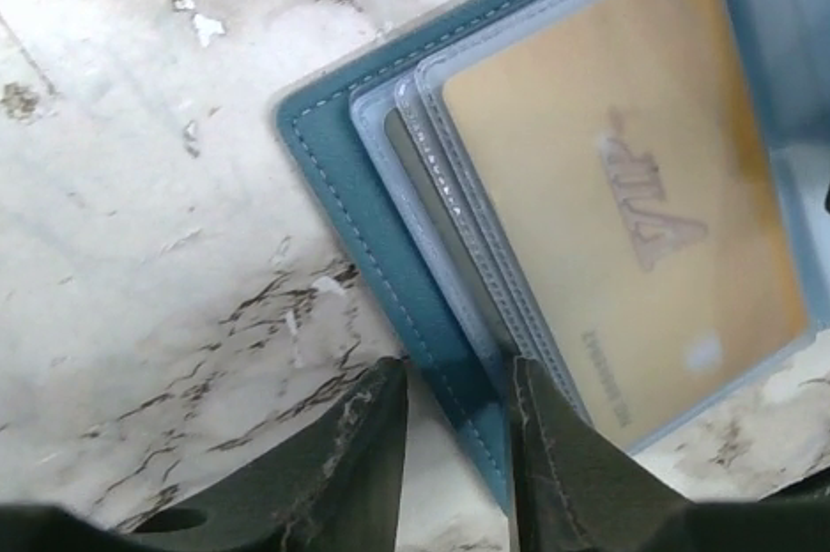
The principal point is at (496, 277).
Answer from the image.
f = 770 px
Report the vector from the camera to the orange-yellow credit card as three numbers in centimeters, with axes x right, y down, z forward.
(2.0, -3.1, 14.0)
